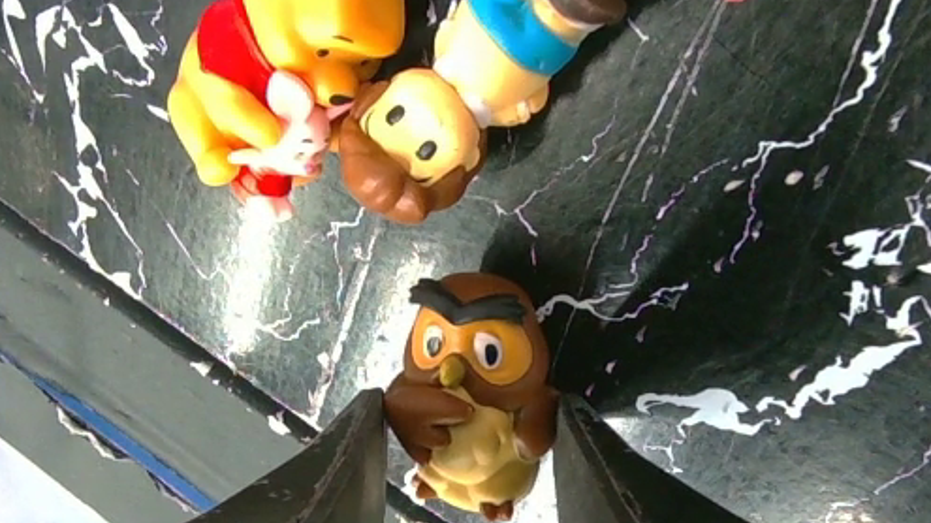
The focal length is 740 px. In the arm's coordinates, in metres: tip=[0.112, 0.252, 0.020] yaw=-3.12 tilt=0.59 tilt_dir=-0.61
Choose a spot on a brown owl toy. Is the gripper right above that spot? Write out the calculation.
Brown owl toy: pixel (469, 407)
Spot straight below the gripper: (470, 406)
Offset right in the picture ≈ 0.007 m
Offset up in the picture ≈ 0.013 m
Picture right, in the arm's axes = (cos(yaw), sin(yaw)) = (cos(-3.12), sin(-3.12)) = (-1.000, -0.022)
Picture up, in the arm's axes = (-sin(yaw), cos(yaw)) = (0.022, -1.000)
Move = offset right · picture right + offset up · picture up = 0.007 · (-1.000, -0.022) + 0.013 · (0.022, -1.000) = (-0.007, -0.013) m
Target = tip + move = (0.112, 0.252) + (-0.007, -0.013) = (0.105, 0.239) m
Length of the move = √((-0.007)² + (-0.013)²) = 0.015 m
Lined up (within 0.02 m)? 0.015 < 0.02, so yes
